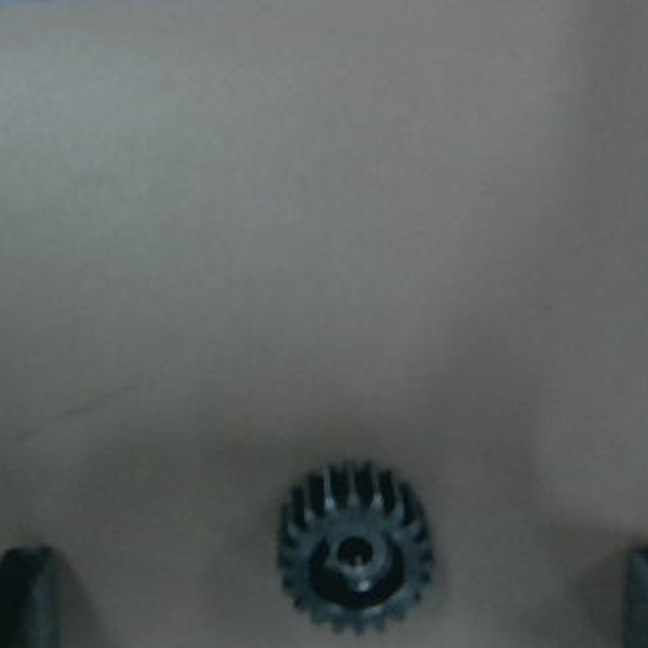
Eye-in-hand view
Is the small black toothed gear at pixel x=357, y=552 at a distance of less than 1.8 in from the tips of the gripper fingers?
Yes.
